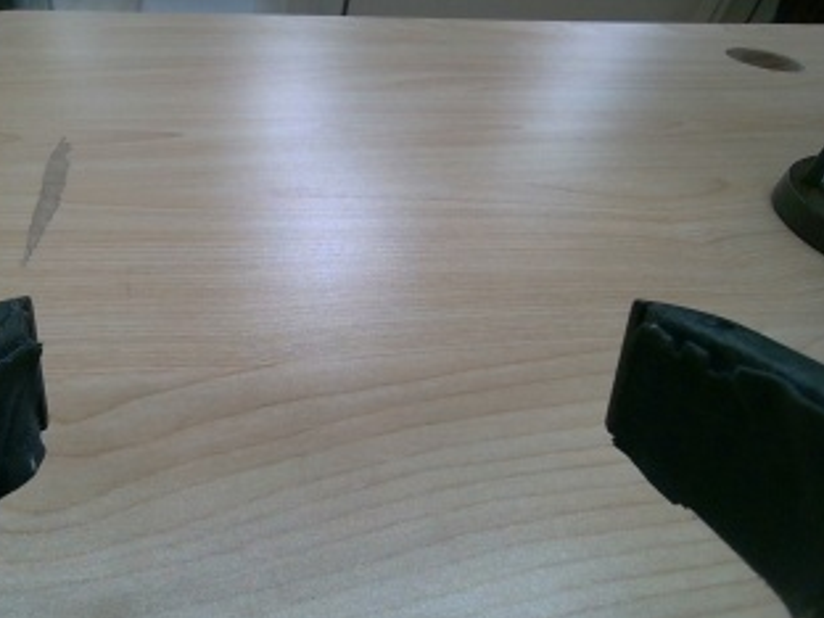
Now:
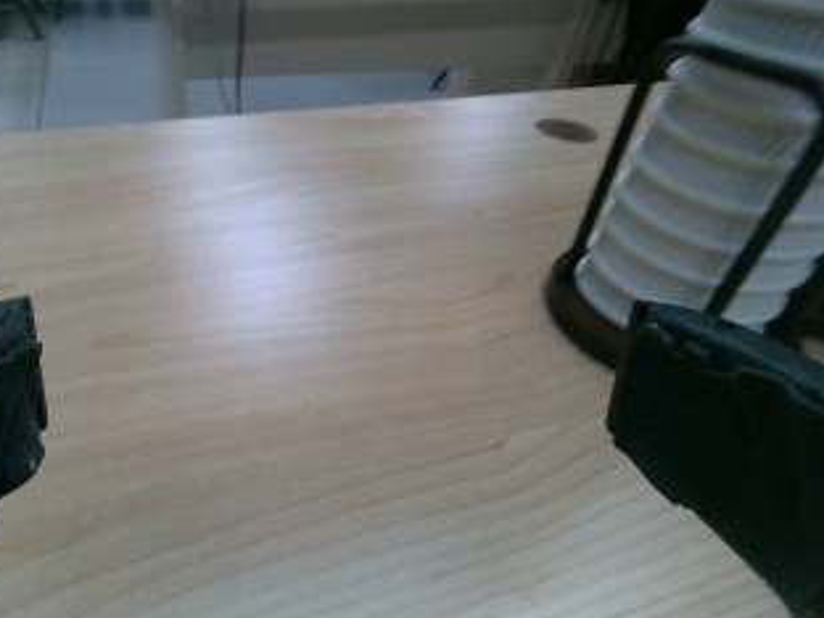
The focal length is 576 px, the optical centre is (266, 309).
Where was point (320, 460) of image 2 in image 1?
[541, 325]
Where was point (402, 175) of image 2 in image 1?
[580, 83]
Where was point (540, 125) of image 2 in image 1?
[730, 53]
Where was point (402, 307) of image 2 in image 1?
[606, 197]
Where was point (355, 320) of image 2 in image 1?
[553, 203]
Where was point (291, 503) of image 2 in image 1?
[515, 359]
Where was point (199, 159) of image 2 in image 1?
[354, 50]
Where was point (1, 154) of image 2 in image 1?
[147, 28]
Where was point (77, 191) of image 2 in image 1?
[230, 64]
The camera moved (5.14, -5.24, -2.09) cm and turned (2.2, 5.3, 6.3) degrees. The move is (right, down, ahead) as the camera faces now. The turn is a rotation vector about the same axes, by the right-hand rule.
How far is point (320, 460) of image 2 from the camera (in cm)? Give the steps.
Match in image 1: (541, 325)
Lens distortion: small
Corrected for the turn = (541, 325) rotated by (-2.2, -5.3, -6.3) degrees = (480, 320)
Disparity in x = 480 − 320 = 160 px
Pixels from centre = 480 − 266 = 214 px
Depth = (focal length × move right − pixels from centre × move ahead) / disparity = (576 × 5.14 − 214 × (-2.09)) / 160 = (2960.64 − (-447.26)) / 160 = 3407.9 / 160 = 21.3 cm
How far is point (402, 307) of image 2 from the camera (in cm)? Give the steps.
Match in image 1: (606, 197)
Lens distortion: small
Corrected for the turn = (606, 197) rotated by (-2.2, -5.3, -6.3) degrees = (523, 193)
Disparity in x = 523 − 402 = 121 px
Pixels from centre = 523 − 266 = 257 px
Depth = (focal length × move right − pixels from centre × move ahead) / disparity = (576 × 5.14 − 257 × (-2.09)) / 121 = (2960.64 − (-537.13)) / 121 = 3497.77 / 121 = 28.9 cm
